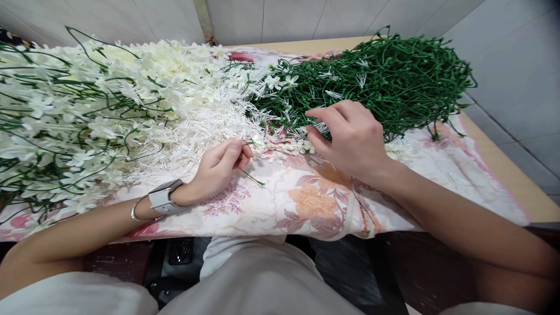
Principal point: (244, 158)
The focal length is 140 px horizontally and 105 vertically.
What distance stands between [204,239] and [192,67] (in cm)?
69.6

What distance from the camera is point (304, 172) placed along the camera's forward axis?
22.5cm

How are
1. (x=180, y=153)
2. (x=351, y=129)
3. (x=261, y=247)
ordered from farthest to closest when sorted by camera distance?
(x=261, y=247)
(x=180, y=153)
(x=351, y=129)

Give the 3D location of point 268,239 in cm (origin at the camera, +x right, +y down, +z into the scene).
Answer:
(6.2, 28.1, 35.6)

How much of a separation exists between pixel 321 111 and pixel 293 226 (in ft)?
0.662

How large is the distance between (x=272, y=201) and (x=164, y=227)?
0.550ft

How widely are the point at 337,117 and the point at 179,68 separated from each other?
0.350 meters

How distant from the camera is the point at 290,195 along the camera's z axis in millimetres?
210

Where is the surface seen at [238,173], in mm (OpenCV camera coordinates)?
(-11, 36, 231)

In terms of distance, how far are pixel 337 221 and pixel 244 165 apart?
0.167m

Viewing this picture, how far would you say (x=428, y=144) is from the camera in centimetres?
24.0

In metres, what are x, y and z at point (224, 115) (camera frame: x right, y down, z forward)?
(-0.036, -0.098, 0.241)

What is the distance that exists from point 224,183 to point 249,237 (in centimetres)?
33.7

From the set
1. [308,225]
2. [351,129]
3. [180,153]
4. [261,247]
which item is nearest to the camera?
[351,129]

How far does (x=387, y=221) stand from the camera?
0.627 feet

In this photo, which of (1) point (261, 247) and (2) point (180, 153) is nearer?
(2) point (180, 153)

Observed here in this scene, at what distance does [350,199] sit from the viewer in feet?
0.664

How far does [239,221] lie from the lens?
0.654ft

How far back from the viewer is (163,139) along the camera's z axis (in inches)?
8.15

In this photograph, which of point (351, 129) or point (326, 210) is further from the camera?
point (326, 210)

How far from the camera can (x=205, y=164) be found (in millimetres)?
163

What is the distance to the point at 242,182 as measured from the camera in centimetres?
22.4

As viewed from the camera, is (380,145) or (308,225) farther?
(308,225)
